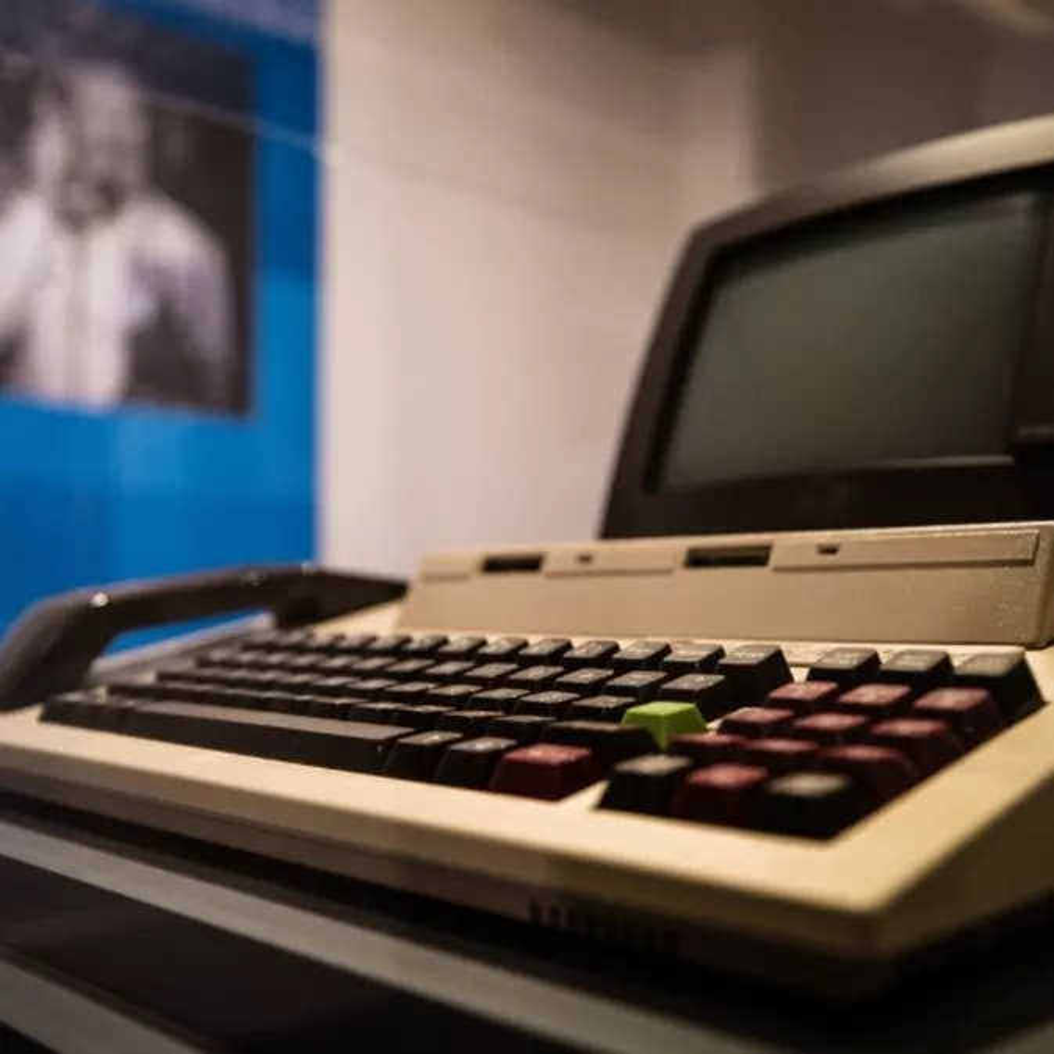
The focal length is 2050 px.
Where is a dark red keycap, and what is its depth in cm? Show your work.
Pixel: (545, 772)
Edge pixels: (490, 779), (599, 768)
Span in pixels = sqrt((599 - 490)**2 + (779 - 768)**2) = 110 px
Actual span ~ 2.6 cm
Depth = focal length * actual span / span in pixels = 2050 * 2.6 / 110 = 48.5 cm
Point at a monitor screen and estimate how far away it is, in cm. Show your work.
Pixel: (857, 343)
Edge pixels: (660, 450), (1039, 256)
Span in pixels = sqrt((1039 - 660)**2 + (450 - 256)**2) = 426 px
Actual span ~ 15.4 cm
Depth = focal length * actual span / span in pixels = 2050 * 15.4 / 426 = 74.1 cm
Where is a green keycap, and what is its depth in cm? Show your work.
Pixel: (664, 721)
Edge pixels: (622, 719), (705, 722)
Span in pixels = sqrt((705 - 622)**2 + (722 - 719)**2) = 83 px
Actual span ~ 2.0 cm
Depth = focal length * actual span / span in pixels = 2050 * 2.0 / 83 = 49.4 cm
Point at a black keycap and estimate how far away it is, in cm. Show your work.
Pixel: (268, 735)
Edge pixels: (130, 719), (390, 747)
Span in pixels = sqrt((390 - 130)**2 + (747 - 719)**2) = 262 px
Actual span ~ 7.2 cm
Depth = focal length * actual span / span in pixels = 2050 * 7.2 / 262 = 56.3 cm
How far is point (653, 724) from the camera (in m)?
0.49
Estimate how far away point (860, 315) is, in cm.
75.0
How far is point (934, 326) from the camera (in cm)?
71.8
